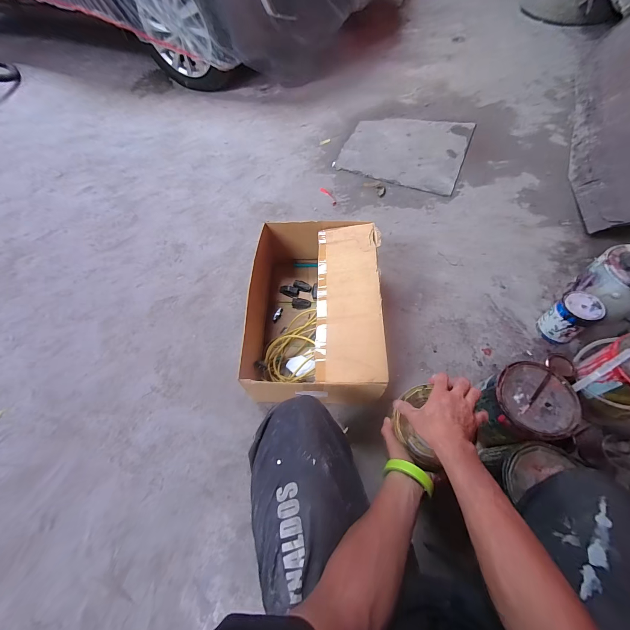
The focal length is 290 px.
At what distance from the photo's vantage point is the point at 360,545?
0.38 metres

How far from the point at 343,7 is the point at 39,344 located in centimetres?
183.0

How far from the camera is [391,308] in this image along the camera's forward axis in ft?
3.18

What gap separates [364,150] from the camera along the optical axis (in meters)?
1.33

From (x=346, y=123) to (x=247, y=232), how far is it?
784mm

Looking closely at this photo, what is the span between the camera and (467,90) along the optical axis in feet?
4.78

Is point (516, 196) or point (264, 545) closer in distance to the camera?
point (264, 545)

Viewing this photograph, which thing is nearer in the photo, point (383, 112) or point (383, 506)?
point (383, 506)

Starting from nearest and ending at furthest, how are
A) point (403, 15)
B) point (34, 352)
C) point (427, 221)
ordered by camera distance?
point (34, 352), point (427, 221), point (403, 15)

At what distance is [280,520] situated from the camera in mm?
405

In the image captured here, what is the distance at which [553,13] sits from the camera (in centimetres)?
160.6

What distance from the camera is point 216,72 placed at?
1.45 meters

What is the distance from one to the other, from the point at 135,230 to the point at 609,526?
55.90 inches

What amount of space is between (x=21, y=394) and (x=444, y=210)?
1.51 metres

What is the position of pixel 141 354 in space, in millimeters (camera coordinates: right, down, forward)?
(-528, 121, 890)

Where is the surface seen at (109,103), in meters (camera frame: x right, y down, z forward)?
(-0.974, -1.004, 1.386)

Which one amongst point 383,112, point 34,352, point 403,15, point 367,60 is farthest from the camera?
point 403,15

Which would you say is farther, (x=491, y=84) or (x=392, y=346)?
(x=491, y=84)

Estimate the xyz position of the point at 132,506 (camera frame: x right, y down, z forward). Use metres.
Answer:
(-0.435, 0.454, 0.694)

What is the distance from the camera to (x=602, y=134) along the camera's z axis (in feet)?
3.85

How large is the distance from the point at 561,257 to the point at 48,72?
7.918 feet

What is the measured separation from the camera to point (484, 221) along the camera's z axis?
1.11 m

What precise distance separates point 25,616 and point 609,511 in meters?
1.05
